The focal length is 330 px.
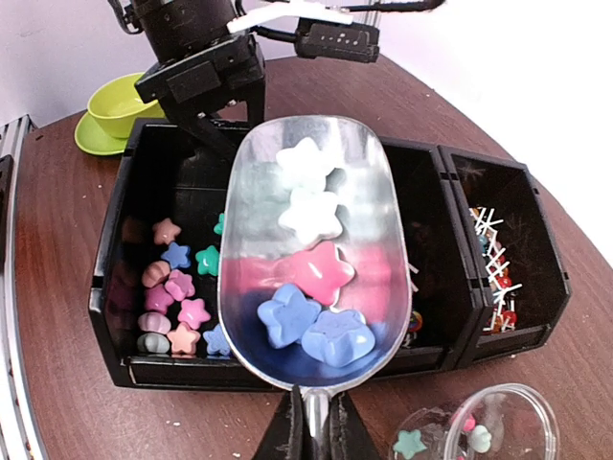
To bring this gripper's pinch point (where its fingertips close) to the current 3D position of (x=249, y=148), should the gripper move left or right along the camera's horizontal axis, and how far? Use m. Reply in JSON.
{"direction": "left", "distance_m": 0.025}

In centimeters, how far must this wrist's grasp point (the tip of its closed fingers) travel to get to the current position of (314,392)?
2.0

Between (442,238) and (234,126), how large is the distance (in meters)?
0.176

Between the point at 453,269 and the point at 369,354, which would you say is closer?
the point at 369,354

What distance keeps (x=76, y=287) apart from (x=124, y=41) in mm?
384

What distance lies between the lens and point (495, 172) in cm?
28.6

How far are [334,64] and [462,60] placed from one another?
0.787 feet

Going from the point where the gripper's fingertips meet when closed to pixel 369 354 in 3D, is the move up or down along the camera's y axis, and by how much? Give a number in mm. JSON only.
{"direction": "up", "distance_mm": 18}

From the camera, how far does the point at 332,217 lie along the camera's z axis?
112 millimetres

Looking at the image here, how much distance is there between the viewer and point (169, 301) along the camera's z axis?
0.213 meters

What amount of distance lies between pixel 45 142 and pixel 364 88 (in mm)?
521

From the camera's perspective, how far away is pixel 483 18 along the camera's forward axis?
1.372 feet

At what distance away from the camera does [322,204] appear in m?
0.114

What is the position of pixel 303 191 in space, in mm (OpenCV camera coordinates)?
(-3, -13, 116)

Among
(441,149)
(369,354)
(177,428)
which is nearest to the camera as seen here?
(369,354)

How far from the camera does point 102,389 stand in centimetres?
20.2

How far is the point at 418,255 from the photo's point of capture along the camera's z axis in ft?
0.886

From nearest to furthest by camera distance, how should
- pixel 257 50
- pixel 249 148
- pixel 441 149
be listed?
pixel 249 148 < pixel 257 50 < pixel 441 149

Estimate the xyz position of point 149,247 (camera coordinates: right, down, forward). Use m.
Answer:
(-0.124, 0.015, 0.227)

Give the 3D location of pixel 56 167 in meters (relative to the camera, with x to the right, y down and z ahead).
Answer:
(-0.334, -0.079, 0.330)

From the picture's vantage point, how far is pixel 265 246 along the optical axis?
109 millimetres

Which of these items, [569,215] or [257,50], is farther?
[569,215]

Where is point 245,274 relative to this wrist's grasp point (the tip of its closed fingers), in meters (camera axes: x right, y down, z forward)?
(-0.023, -0.040, 0.010)

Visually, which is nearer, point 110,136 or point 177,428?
point 177,428

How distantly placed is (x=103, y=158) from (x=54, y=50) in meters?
0.215

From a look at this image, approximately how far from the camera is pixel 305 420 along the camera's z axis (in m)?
0.072

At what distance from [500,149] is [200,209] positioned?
0.481 meters
